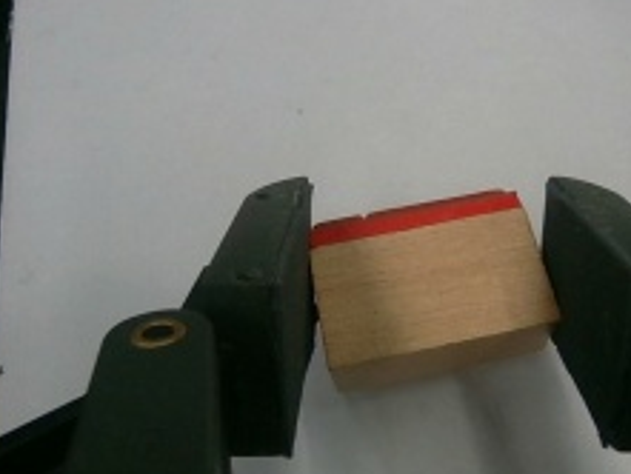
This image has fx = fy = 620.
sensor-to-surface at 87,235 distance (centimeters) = 13.7
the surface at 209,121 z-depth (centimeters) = 14.7
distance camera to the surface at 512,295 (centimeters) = 8.5
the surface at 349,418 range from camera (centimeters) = 10.9
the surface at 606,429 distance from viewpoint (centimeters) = 7.3
